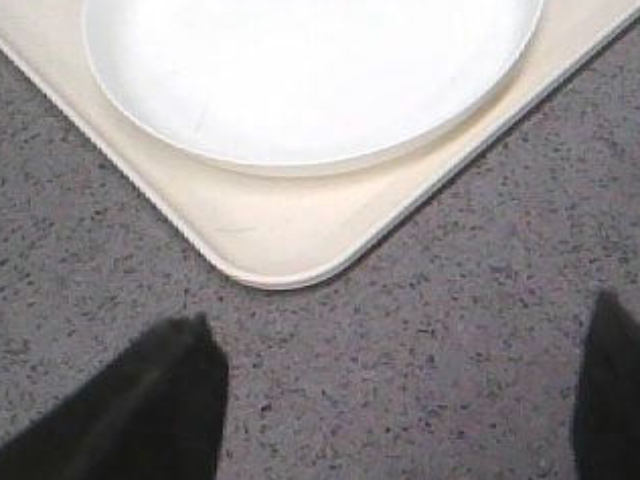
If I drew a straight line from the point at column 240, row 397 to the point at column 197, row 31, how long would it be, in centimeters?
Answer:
approximately 16.0 centimeters
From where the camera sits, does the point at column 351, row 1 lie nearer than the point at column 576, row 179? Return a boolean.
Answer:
false
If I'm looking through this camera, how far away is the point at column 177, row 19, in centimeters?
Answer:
approximately 41.1 centimeters
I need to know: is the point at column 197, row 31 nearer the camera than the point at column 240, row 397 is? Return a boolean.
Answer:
false
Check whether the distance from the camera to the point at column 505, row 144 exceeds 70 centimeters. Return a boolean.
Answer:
false
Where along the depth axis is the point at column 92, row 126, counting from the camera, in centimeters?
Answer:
approximately 38.7 centimeters
